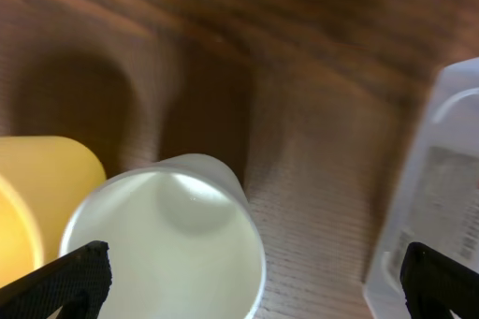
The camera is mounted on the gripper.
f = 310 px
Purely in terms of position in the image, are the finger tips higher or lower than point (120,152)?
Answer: Lower.
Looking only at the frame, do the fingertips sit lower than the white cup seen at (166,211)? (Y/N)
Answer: Y.
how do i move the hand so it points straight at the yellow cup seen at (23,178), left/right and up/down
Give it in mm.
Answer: left by 86 and up by 13
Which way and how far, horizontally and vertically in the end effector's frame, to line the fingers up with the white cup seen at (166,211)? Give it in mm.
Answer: left by 55 and down by 49
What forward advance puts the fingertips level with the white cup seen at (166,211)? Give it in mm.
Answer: 87
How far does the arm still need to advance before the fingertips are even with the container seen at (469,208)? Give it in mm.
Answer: 53
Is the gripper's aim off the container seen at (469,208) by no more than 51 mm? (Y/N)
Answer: N.
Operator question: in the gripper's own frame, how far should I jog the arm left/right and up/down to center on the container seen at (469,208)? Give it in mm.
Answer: right by 110 and down by 21
